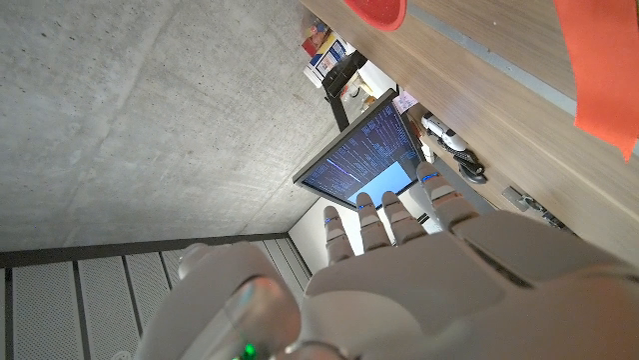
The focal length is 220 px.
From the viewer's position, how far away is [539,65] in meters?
0.193

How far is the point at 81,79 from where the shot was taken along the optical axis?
73.4cm

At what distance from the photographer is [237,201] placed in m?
1.722

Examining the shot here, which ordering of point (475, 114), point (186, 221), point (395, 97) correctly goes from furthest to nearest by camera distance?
point (186, 221)
point (395, 97)
point (475, 114)

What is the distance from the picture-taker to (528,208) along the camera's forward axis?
2.130ft

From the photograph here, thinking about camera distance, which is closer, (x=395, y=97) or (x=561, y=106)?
(x=561, y=106)

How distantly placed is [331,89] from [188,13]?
23.12 inches

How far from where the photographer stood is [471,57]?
0.255m

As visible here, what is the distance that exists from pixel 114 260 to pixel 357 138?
57.07 inches

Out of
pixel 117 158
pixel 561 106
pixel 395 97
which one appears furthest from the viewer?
pixel 117 158

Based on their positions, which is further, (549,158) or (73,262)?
(73,262)

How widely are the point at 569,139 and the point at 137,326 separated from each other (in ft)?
5.260

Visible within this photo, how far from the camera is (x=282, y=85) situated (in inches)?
48.81

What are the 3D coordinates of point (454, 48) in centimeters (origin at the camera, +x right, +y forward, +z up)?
(16.3, 26.9, 15.9)

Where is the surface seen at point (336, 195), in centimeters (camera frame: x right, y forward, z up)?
(6.3, 85.9, -1.6)

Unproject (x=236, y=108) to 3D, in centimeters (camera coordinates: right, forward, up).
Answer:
(-44.4, 116.2, 39.8)

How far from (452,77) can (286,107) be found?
3.823 feet

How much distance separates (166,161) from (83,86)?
0.420m

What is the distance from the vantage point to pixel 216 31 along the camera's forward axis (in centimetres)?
87.6

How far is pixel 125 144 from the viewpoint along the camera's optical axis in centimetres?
94.9

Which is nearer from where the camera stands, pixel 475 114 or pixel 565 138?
pixel 565 138

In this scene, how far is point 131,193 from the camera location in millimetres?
1127

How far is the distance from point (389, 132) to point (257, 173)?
3.814 feet
